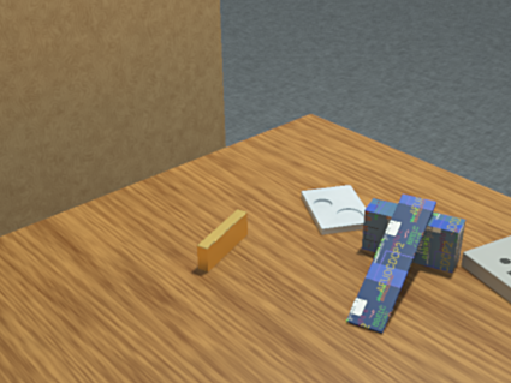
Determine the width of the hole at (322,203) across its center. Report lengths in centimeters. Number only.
2.6
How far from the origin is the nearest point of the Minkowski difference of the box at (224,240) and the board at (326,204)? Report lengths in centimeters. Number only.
9.2
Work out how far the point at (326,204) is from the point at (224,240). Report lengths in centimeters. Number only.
17.6
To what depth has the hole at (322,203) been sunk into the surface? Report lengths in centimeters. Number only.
0.4
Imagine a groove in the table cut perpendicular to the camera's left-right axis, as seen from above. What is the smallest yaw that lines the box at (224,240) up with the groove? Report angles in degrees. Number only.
30
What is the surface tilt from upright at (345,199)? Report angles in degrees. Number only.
90
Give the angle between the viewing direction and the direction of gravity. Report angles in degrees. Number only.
60
